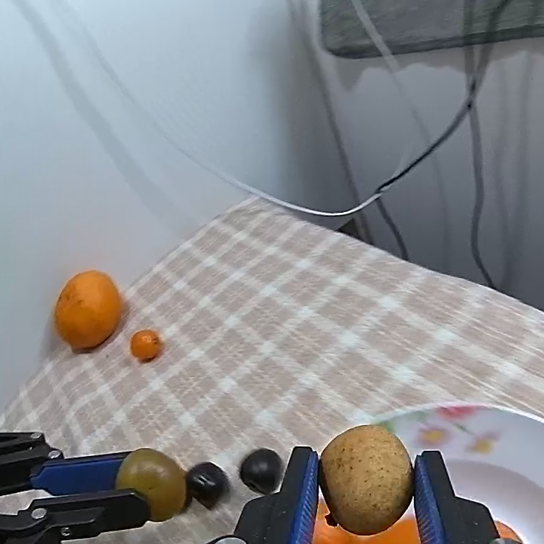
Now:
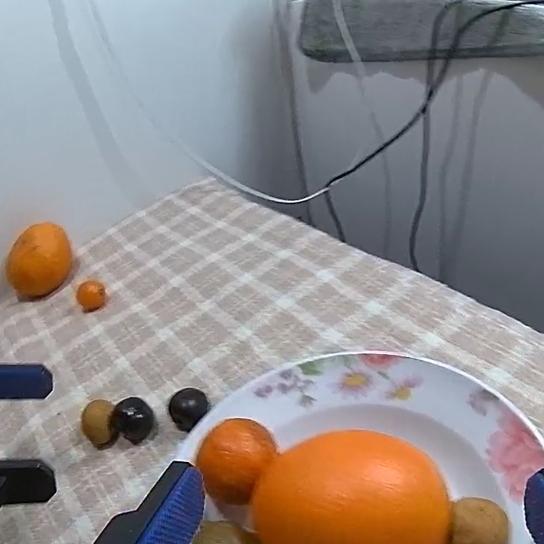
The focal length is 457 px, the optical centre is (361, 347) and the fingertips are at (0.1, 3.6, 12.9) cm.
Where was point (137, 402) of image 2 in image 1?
[208, 467]
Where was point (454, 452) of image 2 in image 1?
[538, 505]
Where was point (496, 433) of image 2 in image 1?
out of view
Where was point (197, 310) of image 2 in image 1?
[258, 354]
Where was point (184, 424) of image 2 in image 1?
[257, 487]
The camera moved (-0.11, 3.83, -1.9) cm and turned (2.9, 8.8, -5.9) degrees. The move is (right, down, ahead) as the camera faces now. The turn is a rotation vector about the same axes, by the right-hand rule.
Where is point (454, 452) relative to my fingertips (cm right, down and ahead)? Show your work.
Match in image 1: (538, 505)
Lens distortion: too large to triangulate
Depth by eye ≈ 21.3 cm
Right of the camera ≈ 4.5 cm
Down from the camera ≈ 5.1 cm
Offset = (right, down, depth) - fingertips = (4.5, 5.1, 21.3) - (0.1, 3.6, 12.9) = (4.4, 1.5, 8.4) cm
Between the fingers? no
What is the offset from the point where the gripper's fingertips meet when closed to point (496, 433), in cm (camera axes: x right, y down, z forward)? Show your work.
Match in image 1: out of view, so can't triangulate
Depth by eye ≈ 20.5 cm
Right of the camera ≈ 6.3 cm
Down from the camera ≈ 4.0 cm
Offset = (right, down, depth) - fingertips = (6.3, 4.0, 20.5) - (0.1, 3.6, 12.9) = (6.2, 0.4, 7.6) cm
Between the fingers? no
